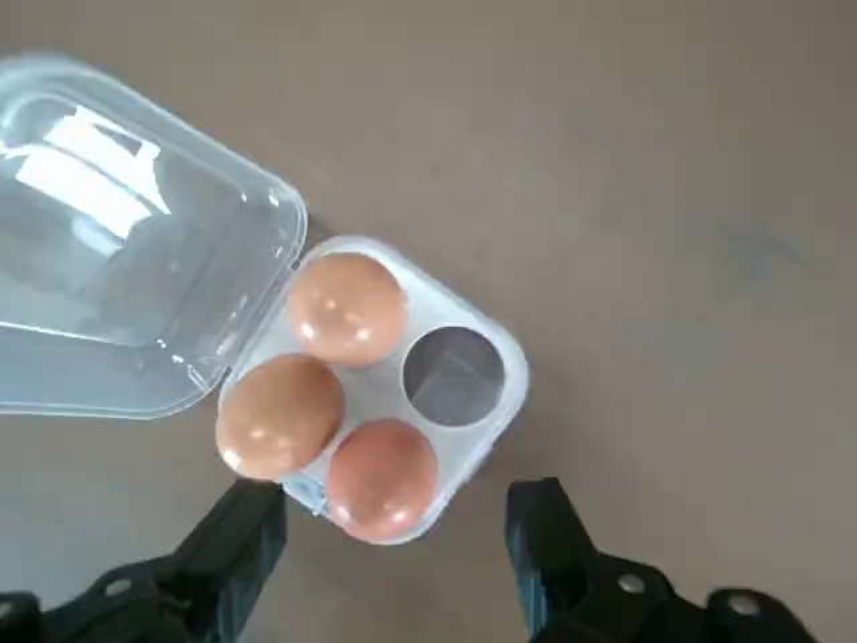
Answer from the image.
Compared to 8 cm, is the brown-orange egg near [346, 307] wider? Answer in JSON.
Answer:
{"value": false}
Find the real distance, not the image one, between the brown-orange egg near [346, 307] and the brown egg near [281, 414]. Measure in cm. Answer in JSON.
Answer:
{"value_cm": 4.8}
